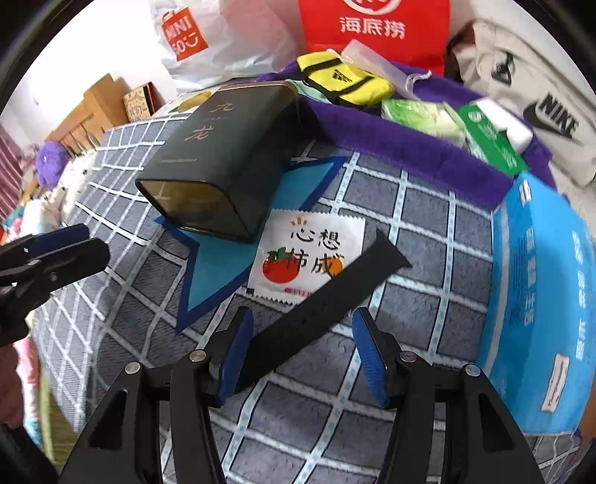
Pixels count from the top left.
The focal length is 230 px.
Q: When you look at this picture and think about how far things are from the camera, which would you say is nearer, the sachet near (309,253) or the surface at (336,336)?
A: The closer one is the surface at (336,336).
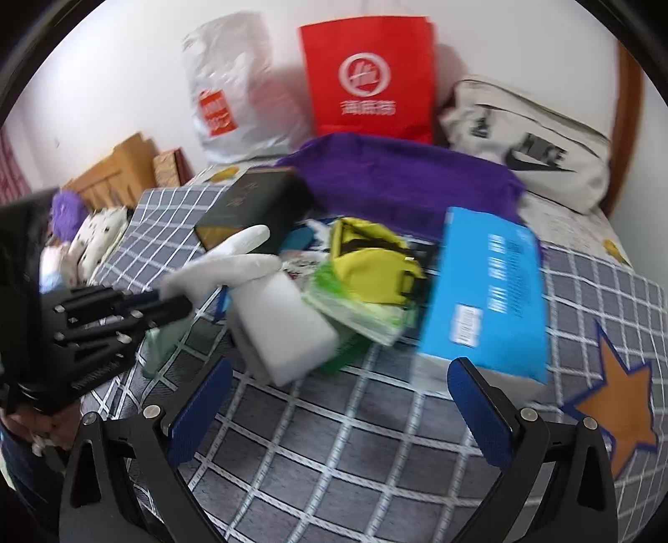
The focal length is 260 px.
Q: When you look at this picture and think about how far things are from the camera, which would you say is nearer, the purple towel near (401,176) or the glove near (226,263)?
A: The closer one is the glove.
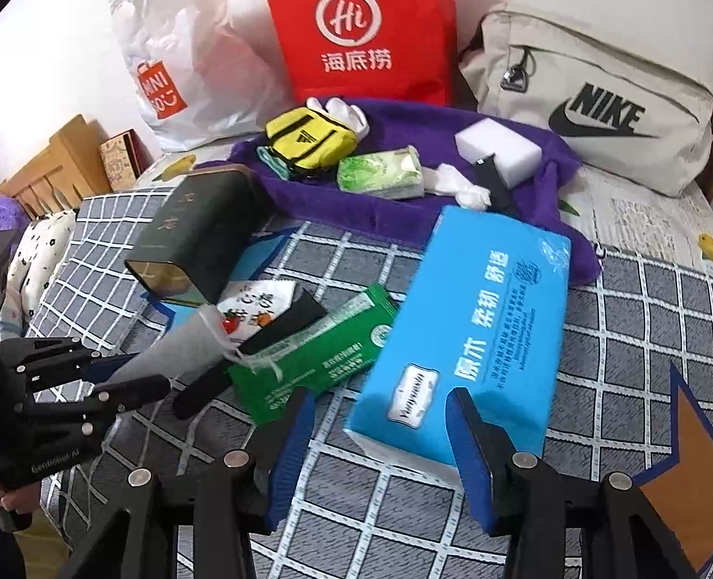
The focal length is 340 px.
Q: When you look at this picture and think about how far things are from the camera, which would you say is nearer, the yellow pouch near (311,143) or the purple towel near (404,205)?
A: The closer one is the purple towel.
